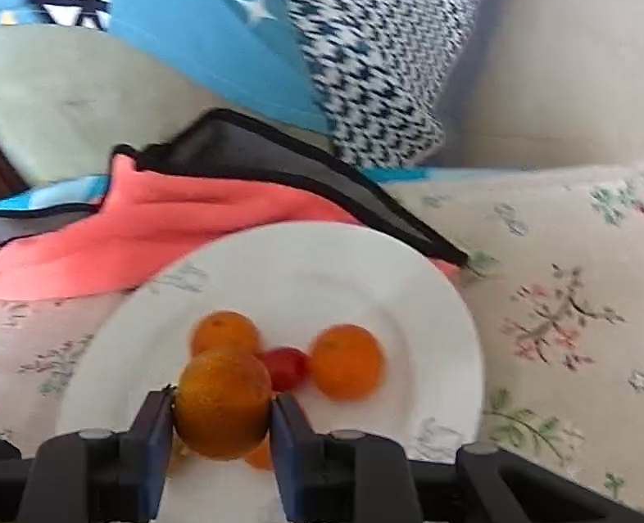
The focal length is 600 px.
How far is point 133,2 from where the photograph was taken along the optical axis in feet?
1.102

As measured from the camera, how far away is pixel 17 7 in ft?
1.194

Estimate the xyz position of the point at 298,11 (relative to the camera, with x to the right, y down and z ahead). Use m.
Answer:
(-0.012, -0.181, 0.418)

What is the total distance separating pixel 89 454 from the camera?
0.303ft

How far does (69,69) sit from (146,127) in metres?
0.073

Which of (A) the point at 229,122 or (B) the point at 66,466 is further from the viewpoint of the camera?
(A) the point at 229,122

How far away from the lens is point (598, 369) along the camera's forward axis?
0.241 metres

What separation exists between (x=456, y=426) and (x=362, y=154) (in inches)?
11.75

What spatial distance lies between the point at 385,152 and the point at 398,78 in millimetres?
68

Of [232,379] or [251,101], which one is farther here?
[251,101]

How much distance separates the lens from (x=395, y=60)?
47.9 cm

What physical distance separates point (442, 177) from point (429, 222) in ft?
0.122

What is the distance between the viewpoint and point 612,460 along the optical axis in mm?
214

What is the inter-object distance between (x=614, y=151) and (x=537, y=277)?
1.962ft

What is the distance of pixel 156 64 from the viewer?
1.217ft

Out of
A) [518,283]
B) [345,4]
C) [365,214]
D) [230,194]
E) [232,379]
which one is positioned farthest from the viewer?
[345,4]

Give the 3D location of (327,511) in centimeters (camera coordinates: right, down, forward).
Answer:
(0.2, 4.2, 9.8)

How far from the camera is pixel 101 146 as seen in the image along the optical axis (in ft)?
1.512

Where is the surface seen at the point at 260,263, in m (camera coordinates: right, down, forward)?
(-0.033, 0.001, 0.322)

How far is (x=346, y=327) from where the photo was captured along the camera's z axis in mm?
256

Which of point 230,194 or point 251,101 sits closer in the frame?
point 230,194

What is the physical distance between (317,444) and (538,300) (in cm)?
19.8

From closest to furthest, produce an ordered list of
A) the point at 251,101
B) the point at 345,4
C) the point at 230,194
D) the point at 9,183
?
the point at 230,194 → the point at 251,101 → the point at 345,4 → the point at 9,183
